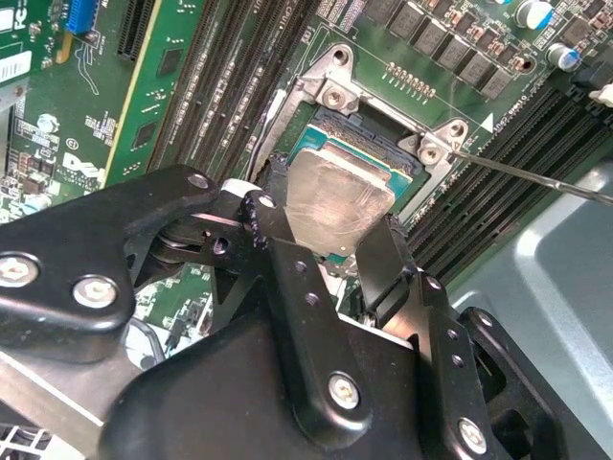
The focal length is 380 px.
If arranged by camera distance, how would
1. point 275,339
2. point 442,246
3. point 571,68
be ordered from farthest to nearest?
point 442,246 > point 571,68 > point 275,339

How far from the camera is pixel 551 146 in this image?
156 millimetres

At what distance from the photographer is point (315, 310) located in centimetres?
7.5

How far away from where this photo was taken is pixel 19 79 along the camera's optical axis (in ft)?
0.383

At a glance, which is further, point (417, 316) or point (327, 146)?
point (327, 146)

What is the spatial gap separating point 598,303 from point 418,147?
0.091m

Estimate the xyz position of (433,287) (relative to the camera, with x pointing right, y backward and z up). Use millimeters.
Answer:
(40, -118, -18)

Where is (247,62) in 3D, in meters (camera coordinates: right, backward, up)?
(-0.021, -0.141, 0.061)

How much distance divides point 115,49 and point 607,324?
20.8cm

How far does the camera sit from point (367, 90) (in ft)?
0.480

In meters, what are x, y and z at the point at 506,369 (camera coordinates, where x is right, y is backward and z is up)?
(0.052, -0.098, -0.037)

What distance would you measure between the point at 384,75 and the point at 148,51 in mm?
82

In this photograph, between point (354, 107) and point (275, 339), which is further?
point (354, 107)

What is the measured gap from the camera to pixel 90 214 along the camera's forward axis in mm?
74

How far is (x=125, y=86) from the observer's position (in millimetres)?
149

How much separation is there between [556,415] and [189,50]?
0.505 ft

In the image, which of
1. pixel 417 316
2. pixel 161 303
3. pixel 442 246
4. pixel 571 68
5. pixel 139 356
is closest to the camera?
pixel 417 316

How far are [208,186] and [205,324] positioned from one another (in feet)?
0.490

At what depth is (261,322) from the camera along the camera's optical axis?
7.5 cm

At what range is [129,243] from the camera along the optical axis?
7.7cm

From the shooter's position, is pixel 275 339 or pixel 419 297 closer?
pixel 275 339

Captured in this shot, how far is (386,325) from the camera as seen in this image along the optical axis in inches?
4.52

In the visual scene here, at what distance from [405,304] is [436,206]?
3.06 inches
